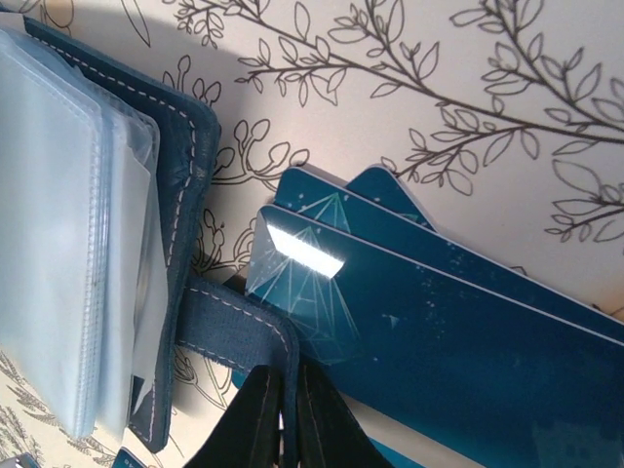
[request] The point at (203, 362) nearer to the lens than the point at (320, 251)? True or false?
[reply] false
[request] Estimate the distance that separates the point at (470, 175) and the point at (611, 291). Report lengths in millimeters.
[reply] My estimate is 27 millimeters.
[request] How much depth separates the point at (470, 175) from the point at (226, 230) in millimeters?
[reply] Around 24 millimeters deeper.
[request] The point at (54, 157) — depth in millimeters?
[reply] Close to 80 millimeters.
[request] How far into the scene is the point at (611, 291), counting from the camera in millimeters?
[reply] It's 65 millimeters away.
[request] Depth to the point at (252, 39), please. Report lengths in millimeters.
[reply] I'd say 72 millimeters.
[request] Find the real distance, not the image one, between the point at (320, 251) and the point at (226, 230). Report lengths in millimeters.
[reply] Estimated: 23 millimeters.
